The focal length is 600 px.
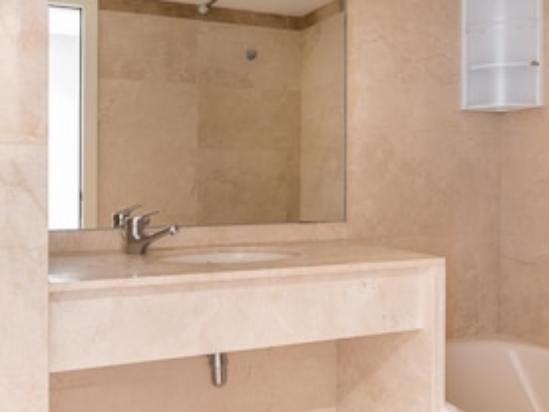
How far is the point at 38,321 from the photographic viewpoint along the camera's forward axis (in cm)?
125

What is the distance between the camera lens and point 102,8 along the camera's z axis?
1.85 metres

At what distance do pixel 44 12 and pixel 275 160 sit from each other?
106 cm

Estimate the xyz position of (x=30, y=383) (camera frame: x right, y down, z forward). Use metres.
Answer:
(-0.51, 0.37, 1.24)

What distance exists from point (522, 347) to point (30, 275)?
1851mm

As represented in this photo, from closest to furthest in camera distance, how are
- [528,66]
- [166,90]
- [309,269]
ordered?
[309,269] < [166,90] < [528,66]

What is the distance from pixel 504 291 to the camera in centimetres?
253

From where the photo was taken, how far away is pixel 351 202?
7.26ft

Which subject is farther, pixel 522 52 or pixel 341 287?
pixel 522 52

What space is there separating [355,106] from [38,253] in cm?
133

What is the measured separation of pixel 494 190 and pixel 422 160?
39 centimetres

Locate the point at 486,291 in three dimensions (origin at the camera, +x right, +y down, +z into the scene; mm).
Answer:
(873, 350, 2523)

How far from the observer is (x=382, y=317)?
172cm

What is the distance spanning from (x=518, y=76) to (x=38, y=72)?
181 cm

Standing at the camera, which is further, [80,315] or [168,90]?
[168,90]

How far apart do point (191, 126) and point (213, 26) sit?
35 centimetres

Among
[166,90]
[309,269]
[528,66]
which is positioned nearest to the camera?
[309,269]

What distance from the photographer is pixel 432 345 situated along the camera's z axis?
178 centimetres

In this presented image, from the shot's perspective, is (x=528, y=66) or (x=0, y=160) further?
(x=528, y=66)

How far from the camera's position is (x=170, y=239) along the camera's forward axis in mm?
1969

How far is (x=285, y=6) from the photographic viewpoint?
212 centimetres

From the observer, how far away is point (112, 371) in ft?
6.16

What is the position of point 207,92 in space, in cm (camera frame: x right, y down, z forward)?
(-23, -39, 202)
